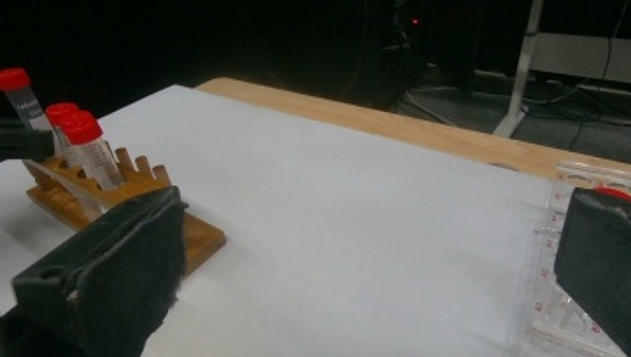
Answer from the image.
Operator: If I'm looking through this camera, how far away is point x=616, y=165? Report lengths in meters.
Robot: 0.407m.
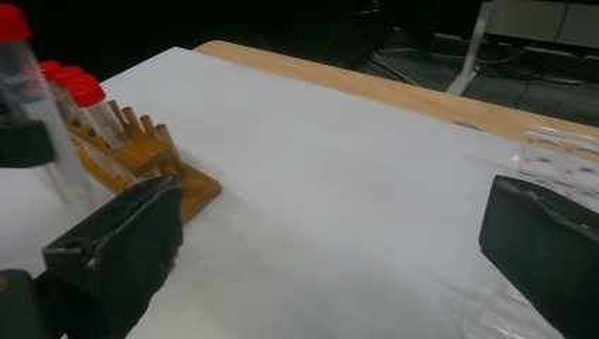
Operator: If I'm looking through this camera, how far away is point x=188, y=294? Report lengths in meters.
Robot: 0.241m.
